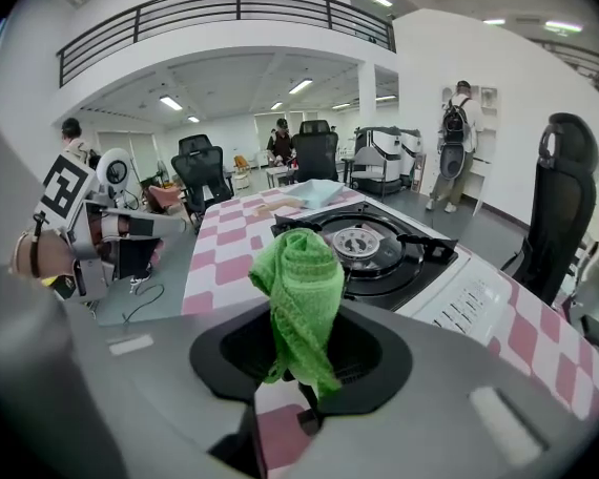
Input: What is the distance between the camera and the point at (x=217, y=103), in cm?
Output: 348.7 cm
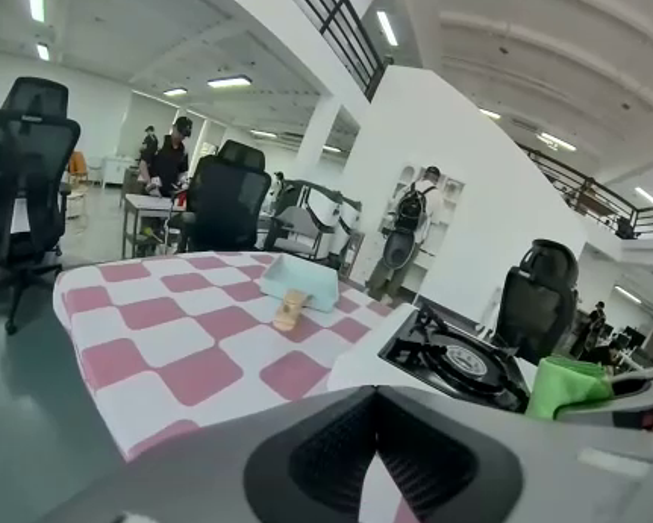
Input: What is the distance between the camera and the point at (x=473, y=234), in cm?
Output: 273.9 cm
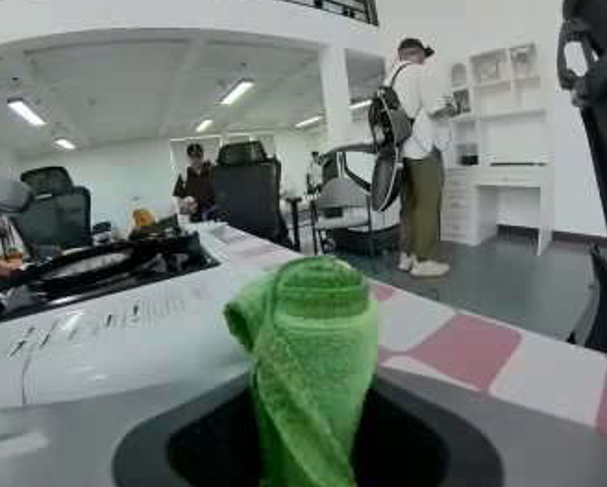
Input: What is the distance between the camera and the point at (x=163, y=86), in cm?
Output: 365.7 cm
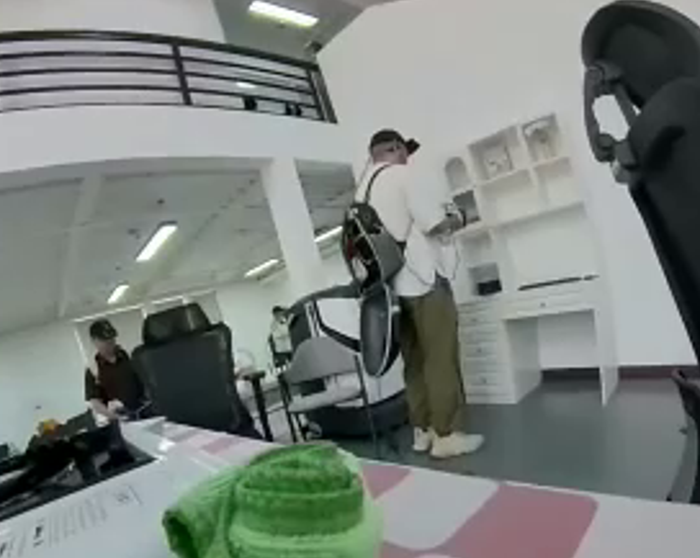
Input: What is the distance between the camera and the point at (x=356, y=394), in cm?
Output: 214.0 cm
